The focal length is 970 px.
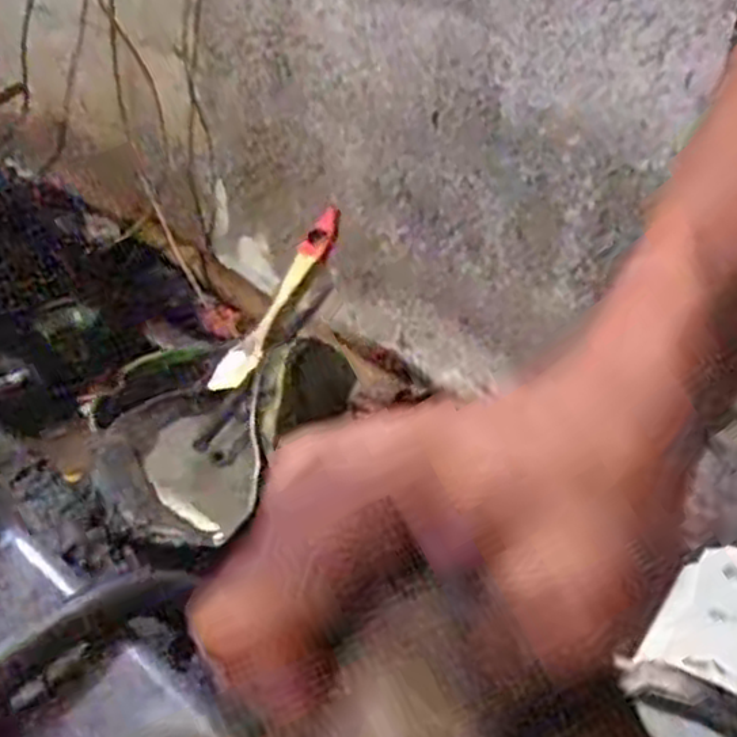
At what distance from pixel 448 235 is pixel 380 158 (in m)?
0.167

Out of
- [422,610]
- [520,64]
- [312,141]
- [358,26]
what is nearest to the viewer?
[422,610]

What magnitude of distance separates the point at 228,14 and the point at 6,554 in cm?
151.4

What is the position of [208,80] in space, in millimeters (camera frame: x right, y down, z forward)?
(-269, -482, 1634)

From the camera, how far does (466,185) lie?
151.9 centimetres

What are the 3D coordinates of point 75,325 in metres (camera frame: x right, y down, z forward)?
(-0.558, -0.083, 1.829)

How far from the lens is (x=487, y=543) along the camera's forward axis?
19.6 cm

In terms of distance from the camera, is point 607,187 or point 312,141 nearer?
point 607,187

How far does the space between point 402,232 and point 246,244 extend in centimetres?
39.8

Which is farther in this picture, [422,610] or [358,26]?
[358,26]

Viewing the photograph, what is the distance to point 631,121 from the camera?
128.6cm

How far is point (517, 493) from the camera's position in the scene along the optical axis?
203mm

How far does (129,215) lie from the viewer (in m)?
1.985

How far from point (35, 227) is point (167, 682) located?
2.012 metres

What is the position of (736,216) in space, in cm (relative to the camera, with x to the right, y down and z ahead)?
(10.3, -4.2, 27.8)

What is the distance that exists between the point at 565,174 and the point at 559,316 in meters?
0.271

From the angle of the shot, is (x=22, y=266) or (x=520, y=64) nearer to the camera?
(x=520, y=64)

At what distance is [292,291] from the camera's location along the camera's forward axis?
583 millimetres

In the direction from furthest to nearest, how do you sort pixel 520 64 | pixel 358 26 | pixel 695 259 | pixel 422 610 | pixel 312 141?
pixel 312 141 → pixel 358 26 → pixel 520 64 → pixel 695 259 → pixel 422 610

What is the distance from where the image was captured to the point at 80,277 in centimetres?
206.3

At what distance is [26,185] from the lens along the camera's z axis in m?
2.011

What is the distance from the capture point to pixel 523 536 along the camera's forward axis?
19.7cm

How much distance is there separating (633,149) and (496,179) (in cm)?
23.2
